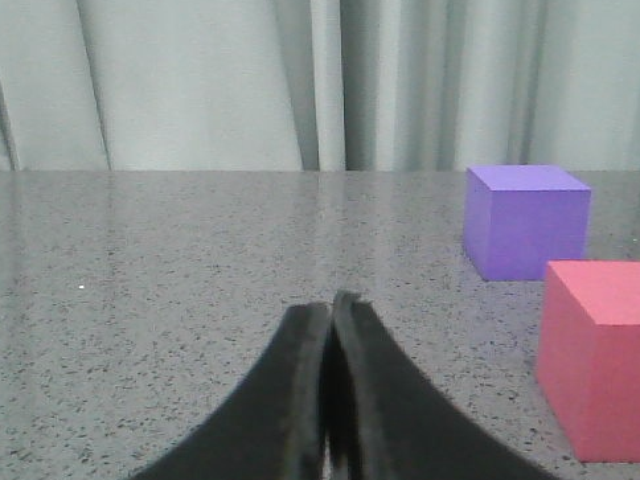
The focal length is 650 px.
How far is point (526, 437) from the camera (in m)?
0.265
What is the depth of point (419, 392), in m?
0.084
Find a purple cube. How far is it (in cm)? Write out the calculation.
Location: (525, 210)
Endpoints: (464, 222), (587, 222)
Apparent size = 587 − 464 = 123 px
Actual size ≈ 8.1 cm
Distance from the camera = focal length × actual size / apparent size = 650 × 8.1 / 123 = 42.8 cm
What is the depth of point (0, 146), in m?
0.665
